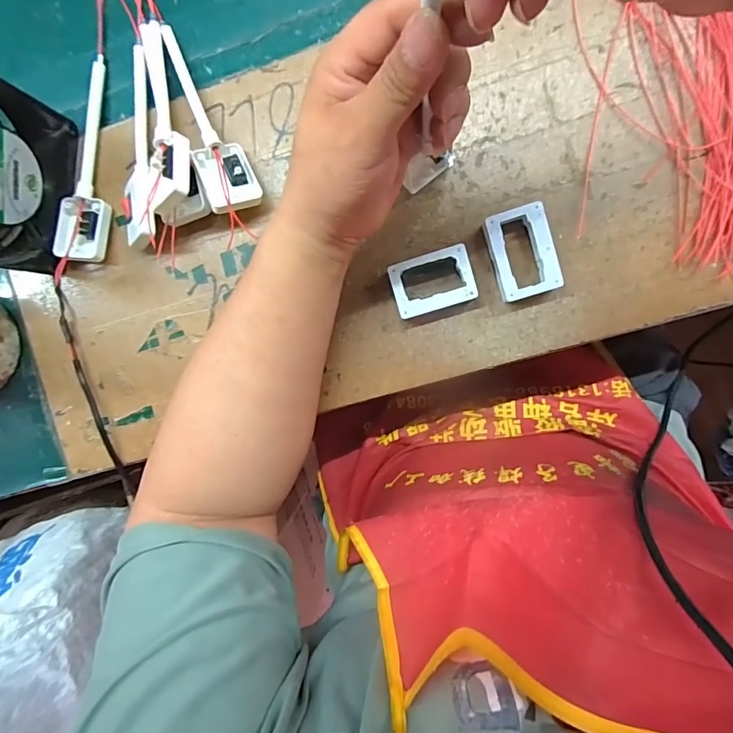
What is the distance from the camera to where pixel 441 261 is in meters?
0.31

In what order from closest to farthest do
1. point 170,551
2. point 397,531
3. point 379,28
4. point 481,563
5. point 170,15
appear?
point 379,28 → point 481,563 → point 170,551 → point 397,531 → point 170,15

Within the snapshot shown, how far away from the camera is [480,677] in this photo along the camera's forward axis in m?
0.22

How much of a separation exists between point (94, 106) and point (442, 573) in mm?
412

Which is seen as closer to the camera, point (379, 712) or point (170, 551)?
point (379, 712)

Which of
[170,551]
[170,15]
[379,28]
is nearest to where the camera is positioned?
[379,28]

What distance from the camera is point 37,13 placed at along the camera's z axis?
343 mm

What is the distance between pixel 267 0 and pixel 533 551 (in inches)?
16.39

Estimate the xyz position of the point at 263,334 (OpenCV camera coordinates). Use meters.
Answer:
(-0.063, -0.020, 0.269)

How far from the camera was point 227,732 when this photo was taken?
0.655 feet

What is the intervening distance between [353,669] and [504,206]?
31.1 cm

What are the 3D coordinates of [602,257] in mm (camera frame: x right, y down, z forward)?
(167, -77, 313)

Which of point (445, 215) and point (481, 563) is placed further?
point (445, 215)

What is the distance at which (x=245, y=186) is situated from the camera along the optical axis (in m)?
0.33

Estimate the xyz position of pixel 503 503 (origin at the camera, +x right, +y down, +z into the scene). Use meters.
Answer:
(0.082, 0.082, 0.266)

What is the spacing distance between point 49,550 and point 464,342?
0.41 metres

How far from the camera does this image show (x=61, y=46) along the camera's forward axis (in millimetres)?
342

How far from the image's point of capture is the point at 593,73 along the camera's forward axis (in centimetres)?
30.2

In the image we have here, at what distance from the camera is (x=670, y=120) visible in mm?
300

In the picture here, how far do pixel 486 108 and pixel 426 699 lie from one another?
0.36 meters

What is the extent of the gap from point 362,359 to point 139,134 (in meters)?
0.24

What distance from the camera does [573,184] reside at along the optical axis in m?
0.31

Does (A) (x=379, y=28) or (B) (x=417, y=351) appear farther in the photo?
(B) (x=417, y=351)
